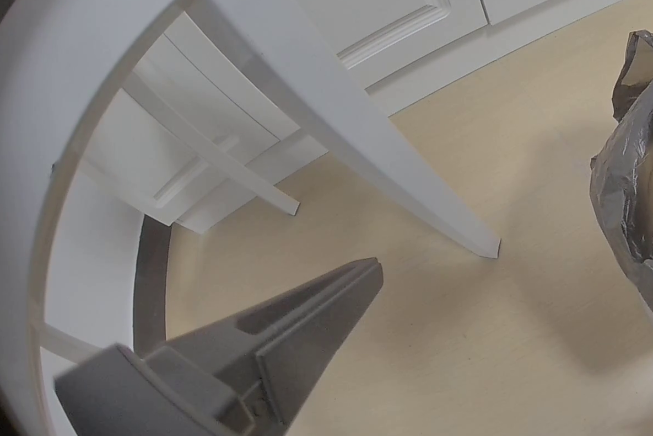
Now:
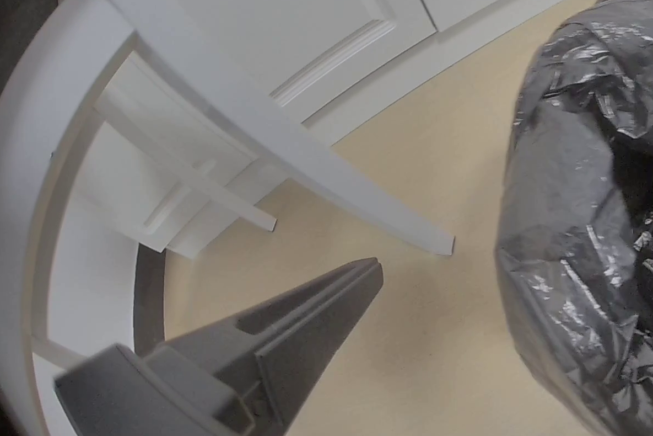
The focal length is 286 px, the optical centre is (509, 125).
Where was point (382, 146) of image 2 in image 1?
[420, 137]
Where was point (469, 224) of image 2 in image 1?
[516, 226]
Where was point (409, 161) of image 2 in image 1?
[450, 156]
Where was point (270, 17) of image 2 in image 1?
out of view
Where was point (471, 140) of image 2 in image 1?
[519, 140]
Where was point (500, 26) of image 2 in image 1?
[548, 25]
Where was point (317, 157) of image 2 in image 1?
[405, 158]
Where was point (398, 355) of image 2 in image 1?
[434, 356]
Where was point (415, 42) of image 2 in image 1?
[465, 32]
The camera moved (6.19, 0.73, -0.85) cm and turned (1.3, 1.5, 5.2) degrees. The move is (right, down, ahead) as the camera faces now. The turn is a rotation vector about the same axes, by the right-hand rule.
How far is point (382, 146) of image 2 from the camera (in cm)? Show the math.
Same point in image 1: (420, 137)
Lens distortion: too large to triangulate
Estimated depth: about 46.3 cm
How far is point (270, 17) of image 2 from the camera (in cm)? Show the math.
Same point in image 1: out of view, so can't triangulate
Estimated depth: about 29.9 cm
